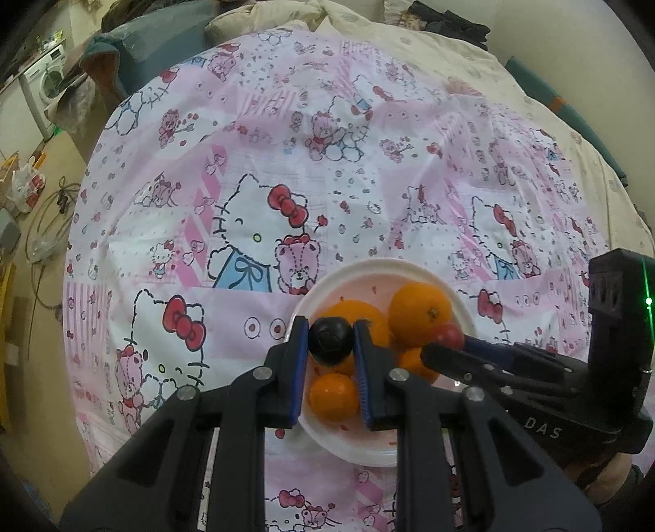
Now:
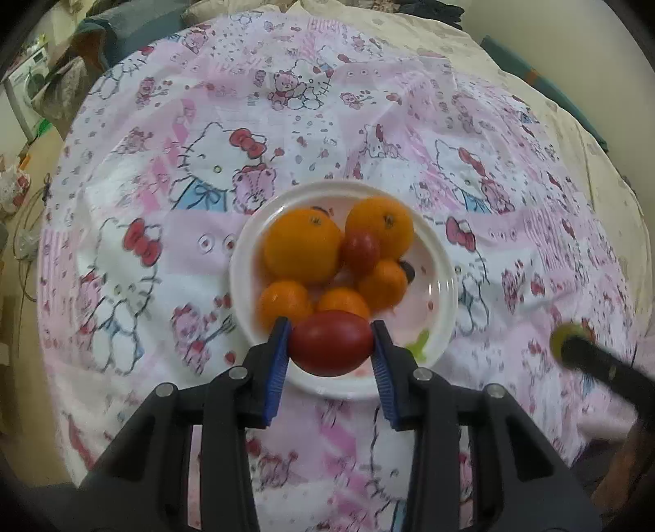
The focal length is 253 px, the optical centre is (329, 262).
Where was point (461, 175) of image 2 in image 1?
[495, 237]
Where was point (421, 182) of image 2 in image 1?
[458, 251]
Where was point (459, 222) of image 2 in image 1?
[490, 294]
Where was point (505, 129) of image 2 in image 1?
[534, 172]
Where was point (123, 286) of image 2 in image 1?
[168, 366]
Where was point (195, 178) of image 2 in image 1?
[234, 249]
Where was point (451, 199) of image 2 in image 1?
[484, 268]
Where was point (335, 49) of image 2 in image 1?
[370, 79]
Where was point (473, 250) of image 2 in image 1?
[499, 321]
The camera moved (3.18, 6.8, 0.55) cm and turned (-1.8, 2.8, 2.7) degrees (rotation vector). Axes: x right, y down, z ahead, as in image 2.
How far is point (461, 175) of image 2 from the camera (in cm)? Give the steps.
Match in image 1: (495, 237)
Lens distortion: too large to triangulate
Estimated depth ≈ 31.1 cm
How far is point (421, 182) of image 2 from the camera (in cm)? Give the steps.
Match in image 1: (458, 251)
Lens distortion: too large to triangulate
Estimated depth ≈ 28.7 cm
